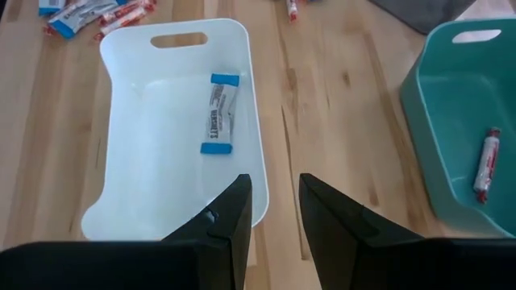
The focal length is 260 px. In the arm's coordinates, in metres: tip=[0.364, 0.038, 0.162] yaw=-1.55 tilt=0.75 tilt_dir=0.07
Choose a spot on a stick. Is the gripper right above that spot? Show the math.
Stick: pixel (485, 164)
Spot straight below the gripper: (275, 224)
Offset right in the picture ~ 0.221 m
Offset up in the picture ~ 0.056 m
Picture right, in the arm's axes = (cos(yaw), sin(yaw)) = (cos(-1.55), sin(-1.55)) = (0.021, -1.000)
Picture up, in the arm's axes = (-sin(yaw), cos(yaw)) = (1.000, 0.021)
Move = offset right * picture right + offset up * picture up = 0.221 * (0.021, -1.000) + 0.056 * (1.000, 0.021) = (0.061, -0.220) m
Goal = tip + move = (0.364, 0.038) + (0.061, -0.220) = (0.425, -0.182) m
Length of the move = sqrt(0.061**2 + (-0.220)**2) = 0.228 m
Lined up (within 0.02 m)? 0.228 >= 0.02, so no
